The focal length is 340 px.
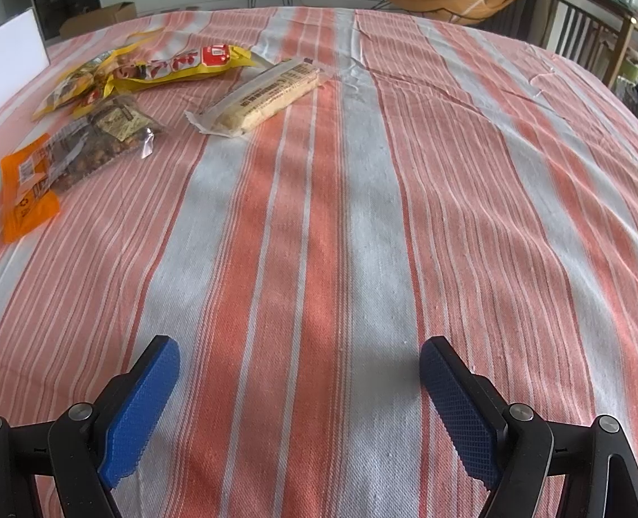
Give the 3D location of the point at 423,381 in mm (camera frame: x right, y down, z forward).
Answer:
(35, 41, 106)

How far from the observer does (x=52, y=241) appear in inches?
5.38

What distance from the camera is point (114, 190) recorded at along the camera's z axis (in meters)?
0.16

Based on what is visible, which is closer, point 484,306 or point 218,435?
point 218,435

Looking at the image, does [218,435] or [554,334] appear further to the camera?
[554,334]

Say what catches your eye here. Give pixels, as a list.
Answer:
- wooden rack (635,46)

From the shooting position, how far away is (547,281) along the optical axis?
13.1 centimetres

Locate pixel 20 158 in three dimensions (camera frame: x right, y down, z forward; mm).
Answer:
(-215, -72, 173)

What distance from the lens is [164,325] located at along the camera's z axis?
0.380ft

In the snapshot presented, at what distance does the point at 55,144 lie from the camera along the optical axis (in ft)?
0.56

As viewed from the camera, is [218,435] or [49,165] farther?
[49,165]

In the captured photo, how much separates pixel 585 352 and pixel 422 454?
0.277 feet

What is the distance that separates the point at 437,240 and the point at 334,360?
0.07 m

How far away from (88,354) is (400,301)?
0.395 feet

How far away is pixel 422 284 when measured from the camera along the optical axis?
0.426ft

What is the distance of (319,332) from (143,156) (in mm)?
143

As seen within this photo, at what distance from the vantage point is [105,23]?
67.56 inches

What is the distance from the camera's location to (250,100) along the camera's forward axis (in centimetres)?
18.4
